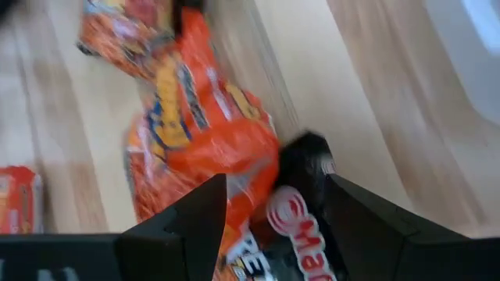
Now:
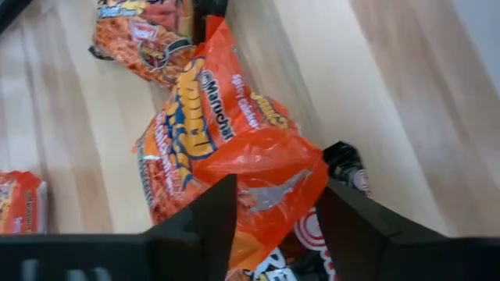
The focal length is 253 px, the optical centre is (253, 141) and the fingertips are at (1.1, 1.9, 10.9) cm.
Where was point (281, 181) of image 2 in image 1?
[248, 171]
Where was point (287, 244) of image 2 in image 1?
[259, 230]
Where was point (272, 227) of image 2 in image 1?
[241, 214]
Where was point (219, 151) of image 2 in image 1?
[194, 143]
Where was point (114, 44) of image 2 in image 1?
[99, 41]
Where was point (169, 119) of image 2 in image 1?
[150, 112]
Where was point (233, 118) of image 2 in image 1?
[208, 110]
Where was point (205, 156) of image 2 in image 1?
[180, 147]
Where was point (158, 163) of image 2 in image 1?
[140, 155]
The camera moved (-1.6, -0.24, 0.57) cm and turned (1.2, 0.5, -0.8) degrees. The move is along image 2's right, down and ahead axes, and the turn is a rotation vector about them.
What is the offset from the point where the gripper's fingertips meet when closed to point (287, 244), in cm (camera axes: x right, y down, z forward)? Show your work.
Same point in image 1: (259, 230)
Lens distortion: small
Corrected for the turn = (259, 230) rotated by (-1.2, -0.5, 0.8) degrees = (256, 236)
Shift in x = 256 - 287 = -31 px
Pixels from centre = 256 - 253 = 3 px
Depth = (focal length * move right - pixels from centre * move ahead) / shift = (253 * (-1.6) - 3 * 0.57) / (-31) = (-404.8 - 1.71) / (-31) = -406.51 / (-31) = 13.1 cm
Right of the camera = (x - centre x) * depth / focal length = (287 - 253) * 13.1 / 253 = 1.8 cm
Down from the camera = (y - centre y) * depth / focal length = (244 - 141) * 13.1 / 253 = 5.3 cm
From the fingertips = (right, down, depth) - fingertips = (1.8, 5.3, 13.1) - (1.1, 1.9, 10.9) = (0.7, 3.4, 2.2) cm
Between the fingers? no
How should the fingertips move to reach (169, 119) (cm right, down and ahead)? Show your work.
Same point in image 1: (150, 112)
Lens distortion: small
Corrected for the turn = (150, 112) rotated by (-1.2, -0.5, 0.8) degrees = (148, 116)
Shift in x = 148 - 169 = -21 px
Pixels from centre = 148 - 253 = -105 px
Depth = (focal length * move right - pixels from centre * move ahead) / shift = (253 * (-1.6) - (-105) * 0.57) / (-21) = (-404.8 - (-59.85)) / (-21) = -344.95 / (-21) = 16.4 cm
Right of the camera = (x - centre x) * depth / focal length = (169 - 253) * 16.4 / 253 = -5.4 cm
Down from the camera = (y - centre y) * depth / focal length = (119 - 141) * 16.4 / 253 = -1.4 cm
From the fingertips = (right, down, depth) - fingertips = (-5.4, -1.4, 16.4) - (1.1, 1.9, 10.9) = (-6.5, -3.3, 5.5) cm
Between the fingers? no
